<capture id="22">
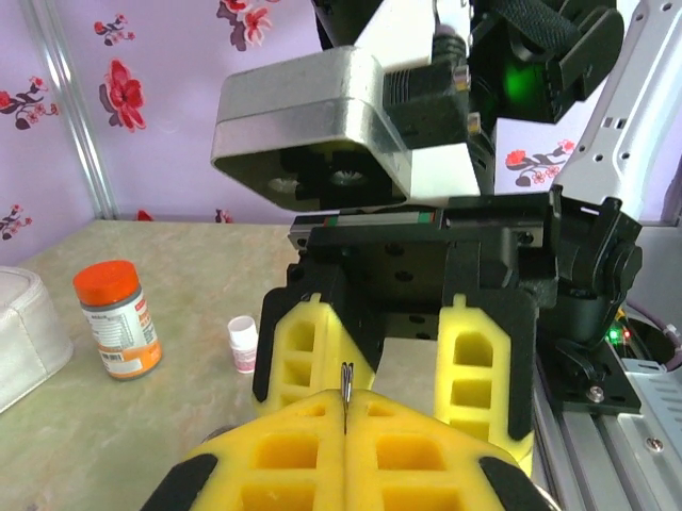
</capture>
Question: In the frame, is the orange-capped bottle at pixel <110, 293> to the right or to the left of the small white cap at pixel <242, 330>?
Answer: left

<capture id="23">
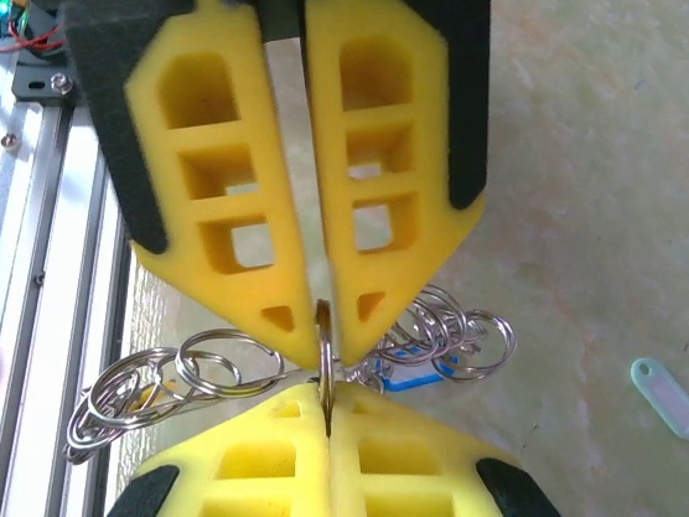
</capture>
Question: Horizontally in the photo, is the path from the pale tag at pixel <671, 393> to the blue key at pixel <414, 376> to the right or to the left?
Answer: left

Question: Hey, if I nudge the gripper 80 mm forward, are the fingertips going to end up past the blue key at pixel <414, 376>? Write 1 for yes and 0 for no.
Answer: 0

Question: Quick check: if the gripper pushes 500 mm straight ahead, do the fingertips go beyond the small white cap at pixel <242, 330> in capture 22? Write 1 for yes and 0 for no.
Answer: 1

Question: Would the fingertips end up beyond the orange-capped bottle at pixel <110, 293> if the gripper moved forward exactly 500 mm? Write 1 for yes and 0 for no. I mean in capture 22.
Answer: 1

